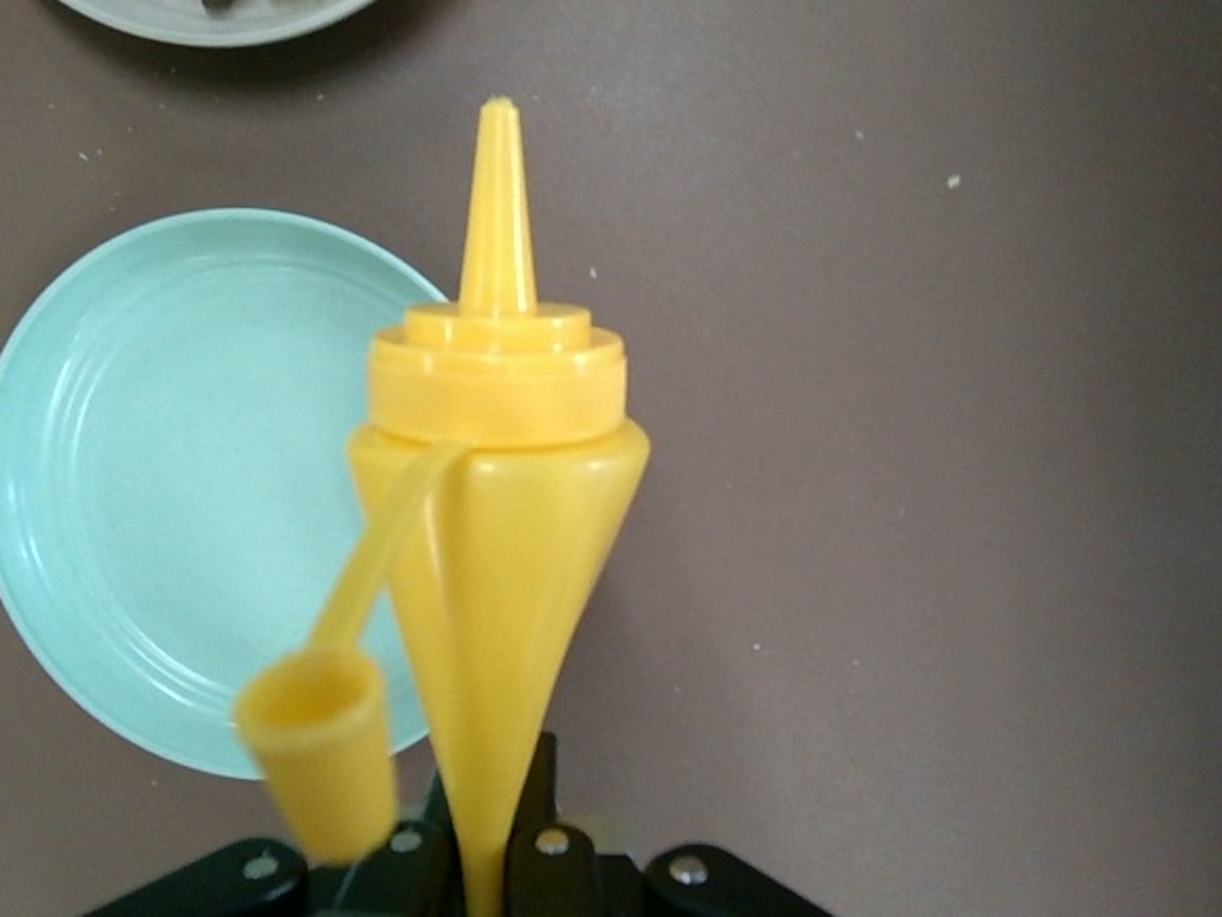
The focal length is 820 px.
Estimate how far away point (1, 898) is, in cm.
33.9
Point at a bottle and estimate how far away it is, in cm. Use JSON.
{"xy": [499, 372], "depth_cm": 11.2}
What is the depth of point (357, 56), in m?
0.28
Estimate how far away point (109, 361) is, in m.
0.29
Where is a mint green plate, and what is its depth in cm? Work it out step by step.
Pixel: (164, 499)
Endpoints: (72, 694), (279, 213)
Span in the image = √((279 − 72)² + (694 − 213)²) = 524 px
Physical span ≈ 18.7 cm
Distance from the camera = focal length × physical span / span in the image = 820 × 18.7 / 524 = 29.3 cm
